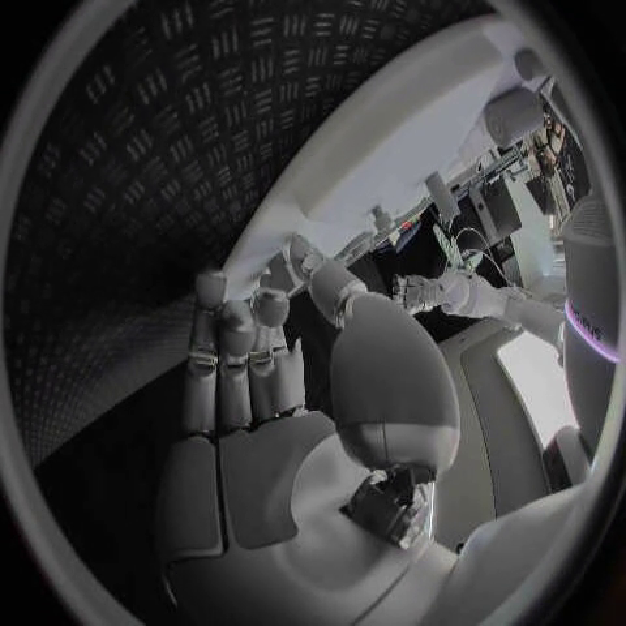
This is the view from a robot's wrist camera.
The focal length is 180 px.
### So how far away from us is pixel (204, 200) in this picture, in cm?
roughly 5.0 cm

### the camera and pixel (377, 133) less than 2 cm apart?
no

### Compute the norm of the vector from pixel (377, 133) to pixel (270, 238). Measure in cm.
roughly 6.9 cm

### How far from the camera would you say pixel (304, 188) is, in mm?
roughly 61 mm

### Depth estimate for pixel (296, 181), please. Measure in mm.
roughly 61 mm

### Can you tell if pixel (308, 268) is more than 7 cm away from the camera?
yes

